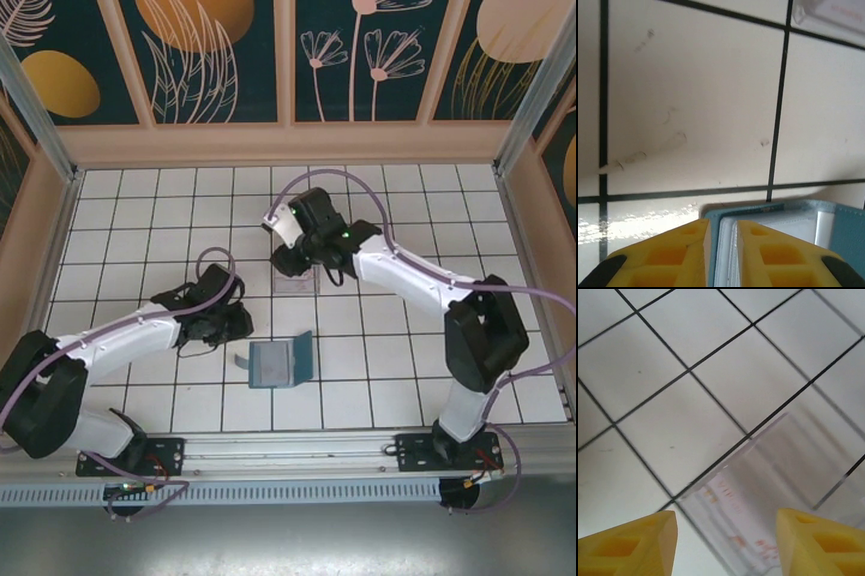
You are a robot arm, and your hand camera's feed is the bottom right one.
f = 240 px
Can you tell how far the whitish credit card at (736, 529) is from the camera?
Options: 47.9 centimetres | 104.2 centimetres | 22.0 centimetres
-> 22.0 centimetres
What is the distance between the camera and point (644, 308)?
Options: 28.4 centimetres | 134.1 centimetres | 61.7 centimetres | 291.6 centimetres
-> 28.4 centimetres
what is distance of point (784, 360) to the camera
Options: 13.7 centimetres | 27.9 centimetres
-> 27.9 centimetres
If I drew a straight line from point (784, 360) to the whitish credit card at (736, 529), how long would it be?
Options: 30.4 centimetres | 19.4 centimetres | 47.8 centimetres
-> 19.4 centimetres
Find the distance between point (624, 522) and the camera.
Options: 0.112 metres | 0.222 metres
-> 0.222 metres
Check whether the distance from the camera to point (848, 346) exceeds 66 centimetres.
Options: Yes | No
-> No
